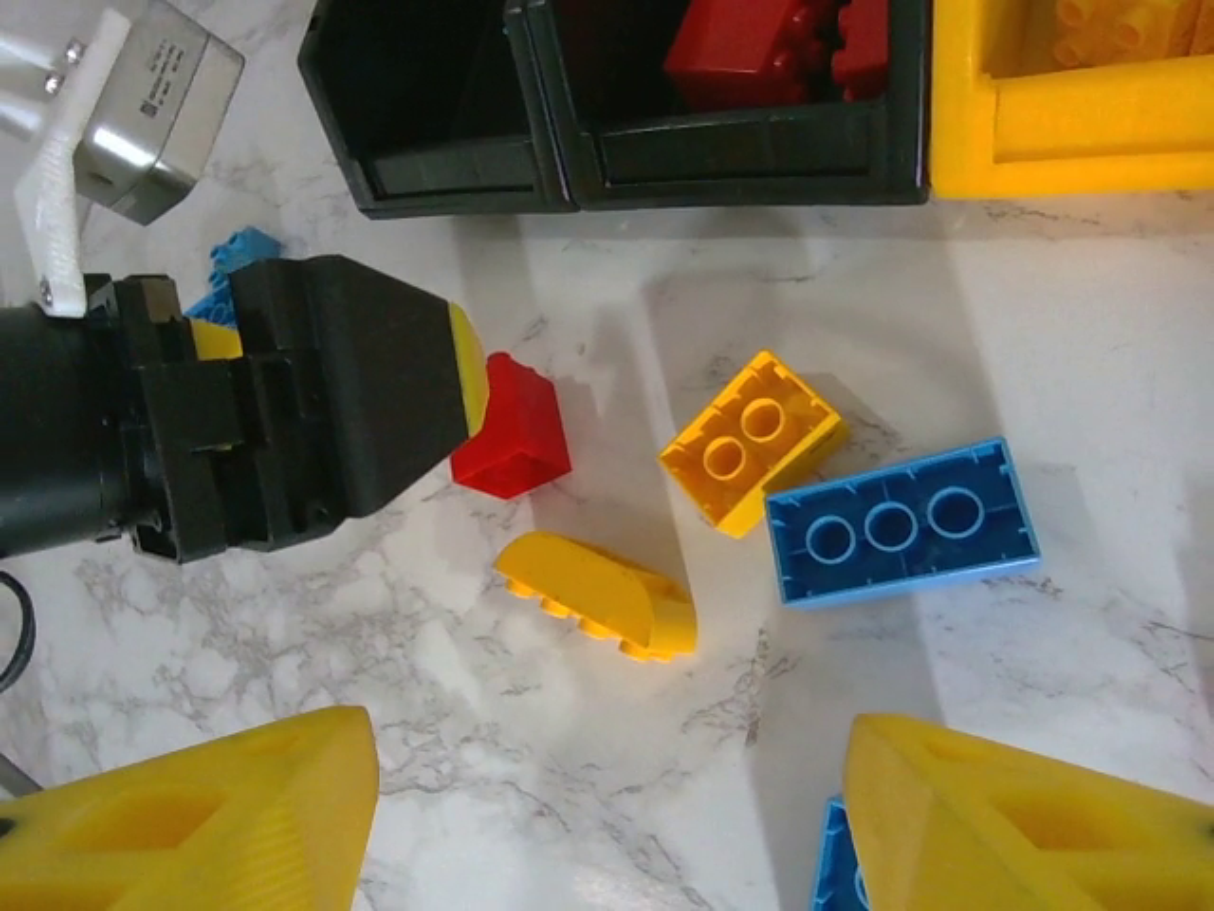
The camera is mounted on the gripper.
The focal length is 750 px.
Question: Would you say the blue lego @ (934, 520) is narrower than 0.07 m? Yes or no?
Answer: Yes.

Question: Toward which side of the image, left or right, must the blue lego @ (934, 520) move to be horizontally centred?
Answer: left

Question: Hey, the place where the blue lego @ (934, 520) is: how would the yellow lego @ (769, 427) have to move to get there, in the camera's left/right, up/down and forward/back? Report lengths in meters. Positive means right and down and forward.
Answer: (+0.035, +0.025, -0.033)

